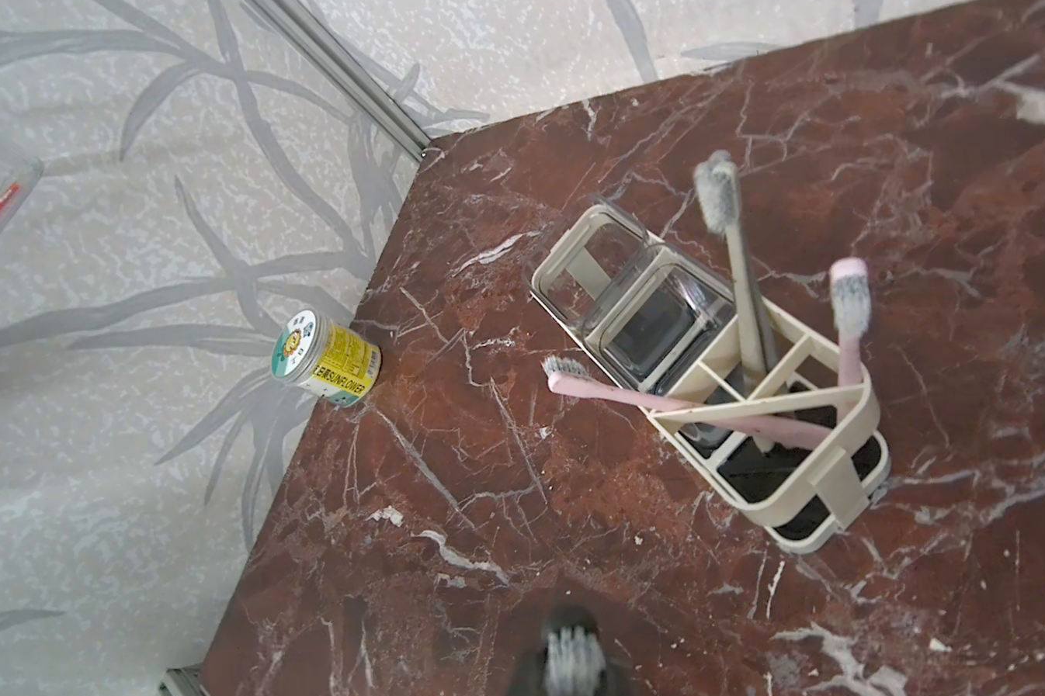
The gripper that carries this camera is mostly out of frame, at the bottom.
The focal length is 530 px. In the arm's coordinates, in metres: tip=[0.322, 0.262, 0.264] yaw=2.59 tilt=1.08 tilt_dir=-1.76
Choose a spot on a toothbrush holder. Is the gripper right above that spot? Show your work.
Toothbrush holder: pixel (842, 482)
Going straight down, the gripper lands at: (827, 684)
Offset right in the image ≈ 0.036 m
Offset up in the image ≈ 0.079 m
Image right, in the arm's axes = (cos(yaw), sin(yaw)) = (cos(2.59), sin(2.59)) = (-0.852, 0.524)
Image up, in the arm's axes = (-sin(yaw), cos(yaw)) = (-0.524, -0.852)
Move = offset right × image right + offset up × image up = 0.036 × (-0.852, 0.524) + 0.079 × (-0.524, -0.852) = (-0.072, -0.048) m
Target = tip + move = (0.322, 0.262) + (-0.072, -0.048) = (0.250, 0.214) m
Distance to move = √((-0.072)² + (-0.048)²) = 0.087 m
Lined up (within 0.02 m)? 0.087 ≥ 0.02, so no
